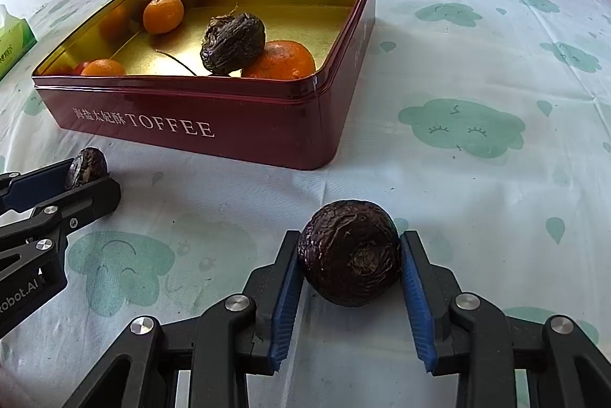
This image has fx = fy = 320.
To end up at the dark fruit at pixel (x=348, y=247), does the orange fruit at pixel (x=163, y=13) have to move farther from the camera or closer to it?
closer
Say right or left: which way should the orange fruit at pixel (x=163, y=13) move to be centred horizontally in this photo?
right
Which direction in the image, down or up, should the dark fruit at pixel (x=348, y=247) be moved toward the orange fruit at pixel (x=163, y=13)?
up
